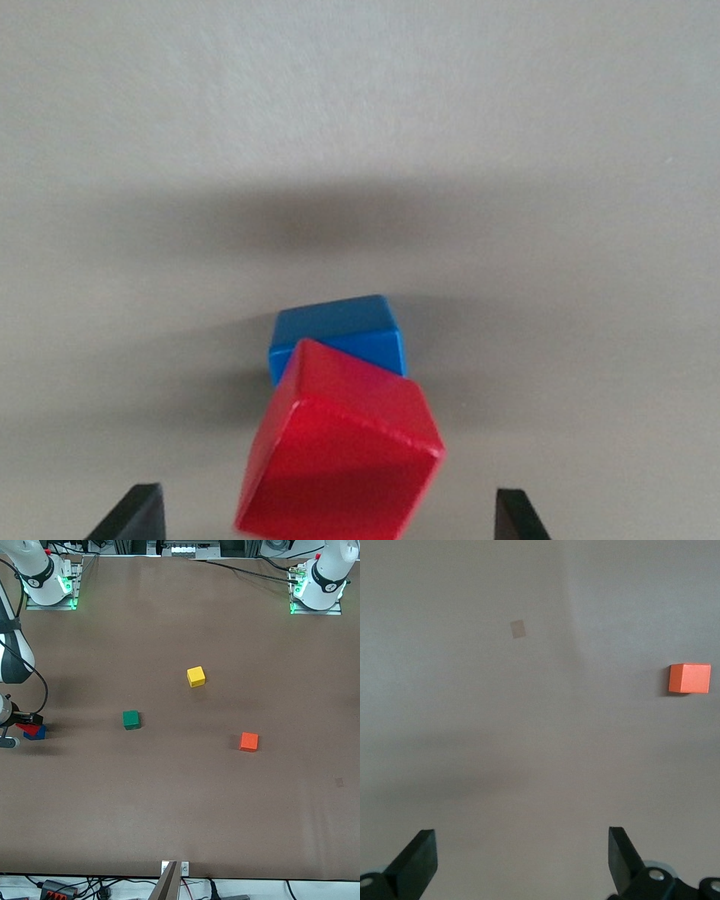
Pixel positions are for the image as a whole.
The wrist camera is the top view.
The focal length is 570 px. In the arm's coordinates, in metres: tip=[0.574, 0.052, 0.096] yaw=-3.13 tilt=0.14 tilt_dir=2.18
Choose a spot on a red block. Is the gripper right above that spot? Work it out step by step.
Red block: at (338, 456)
Spot straight below the gripper: (334, 492)
Offset right in the picture: about 0.002 m
Offset up in the picture: about 0.012 m
Picture right, in the arm's axes = (cos(yaw), sin(yaw)) = (cos(-3.13), sin(-3.13)) = (-1.000, -0.012)
Picture up, in the arm's axes = (-sin(yaw), cos(yaw)) = (0.012, -1.000)
Move = offset right * picture right + offset up * picture up = 0.002 * (-1.000, -0.012) + 0.012 * (0.012, -1.000) = (-0.002, -0.012) m
Goal = tip + move = (0.574, 0.052) + (-0.002, -0.012) = (0.572, 0.040) m
Length of the move = sqrt((-0.002)^2 + (-0.012)^2) = 0.012 m
Lined up (within 0.02 m)? 0.012 < 0.02, so yes
